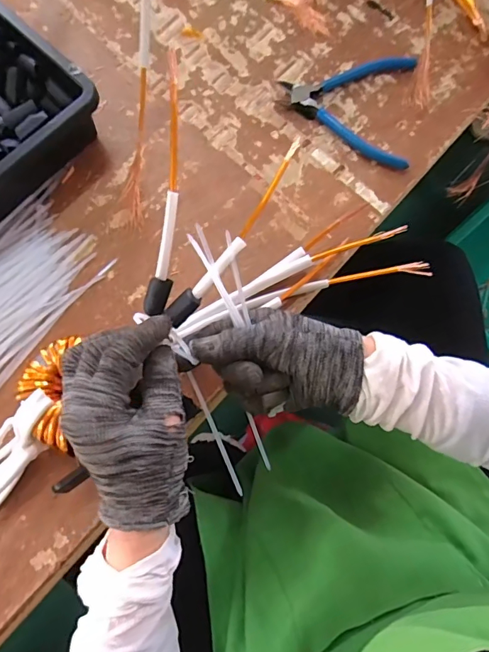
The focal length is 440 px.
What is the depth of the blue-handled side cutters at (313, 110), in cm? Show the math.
Opposite edges: (277, 82), (408, 166)
Physical span ~ 16.1 cm
Apparent span = sqrt((408 - 277)**2 + (166 - 82)**2) = 156 px
Depth = focal length * physical span / apparent span = 440 * 16.1 / 156 = 45.4 cm
